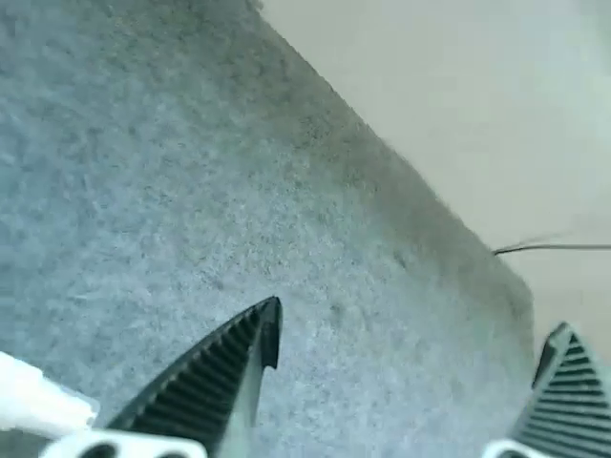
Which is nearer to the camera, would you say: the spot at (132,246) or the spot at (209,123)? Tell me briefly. I'd say the spot at (132,246).
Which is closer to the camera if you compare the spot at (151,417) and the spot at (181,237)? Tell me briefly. The spot at (151,417) is nearer the lens.
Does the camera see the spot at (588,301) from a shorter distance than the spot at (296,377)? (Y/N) N
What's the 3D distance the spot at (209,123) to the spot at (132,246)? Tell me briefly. Around 107 mm, point to point.
